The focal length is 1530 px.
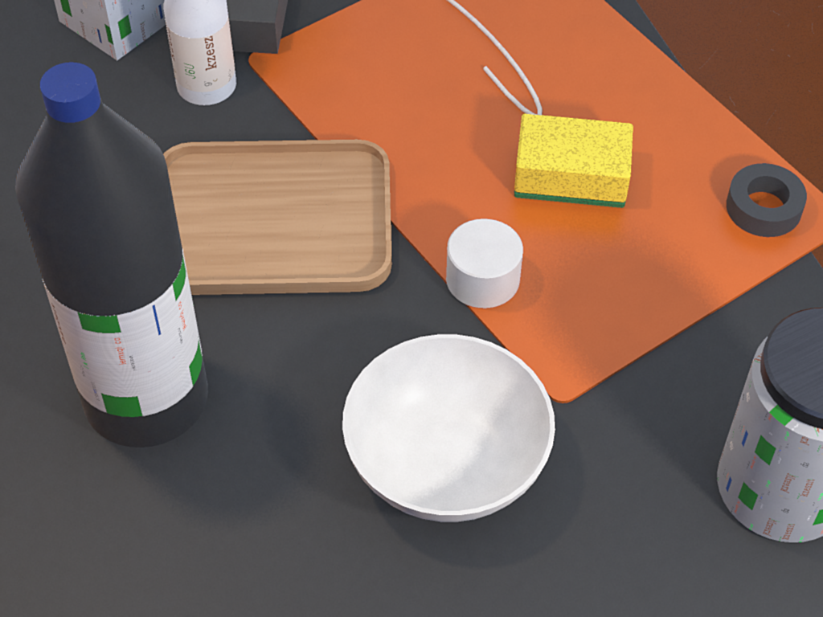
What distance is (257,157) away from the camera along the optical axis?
47.42 inches

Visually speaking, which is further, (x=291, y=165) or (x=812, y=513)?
(x=291, y=165)

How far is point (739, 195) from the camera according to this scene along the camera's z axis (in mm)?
1163

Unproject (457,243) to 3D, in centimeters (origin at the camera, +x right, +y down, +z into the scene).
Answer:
(3.3, -4.7, 110.9)

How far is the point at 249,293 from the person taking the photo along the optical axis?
1.13m

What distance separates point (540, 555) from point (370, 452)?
0.13 meters

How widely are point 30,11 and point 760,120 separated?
140.8cm

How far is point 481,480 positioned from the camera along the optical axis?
3.400 feet

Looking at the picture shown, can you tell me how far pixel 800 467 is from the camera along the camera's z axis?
935 millimetres

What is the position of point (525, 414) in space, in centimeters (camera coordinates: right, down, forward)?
(7.8, 7.3, 104.6)

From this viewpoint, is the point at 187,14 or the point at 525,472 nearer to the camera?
the point at 525,472

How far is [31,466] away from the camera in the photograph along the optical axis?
3.432 ft

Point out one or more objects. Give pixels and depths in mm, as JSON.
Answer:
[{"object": "cylinder", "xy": [484, 263], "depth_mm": 1099}, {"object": "sponge", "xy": [574, 161], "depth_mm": 1157}]

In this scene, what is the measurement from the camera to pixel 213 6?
3.855 ft

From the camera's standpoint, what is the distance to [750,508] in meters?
1.00

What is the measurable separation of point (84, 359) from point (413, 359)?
0.23 meters

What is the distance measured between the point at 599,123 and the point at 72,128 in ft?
1.57

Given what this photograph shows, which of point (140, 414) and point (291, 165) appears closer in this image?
point (140, 414)
